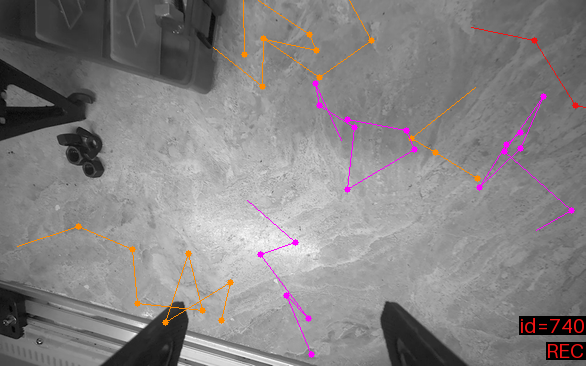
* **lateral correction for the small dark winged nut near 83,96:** Left
